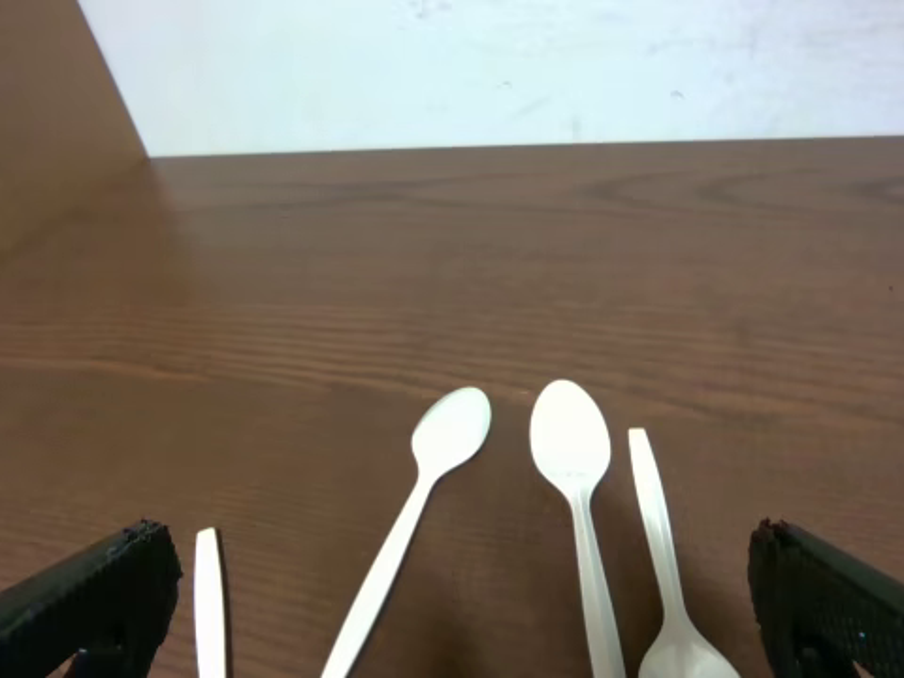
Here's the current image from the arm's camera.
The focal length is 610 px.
The white handle at (373, 590) sits 257 mm from the camera.
The white handle at (373, 590) is positioned to the gripper's left.
In the wrist view, the vertical jog that puts the tool tip in line with the white handle at (373, 590) is 136 mm down.
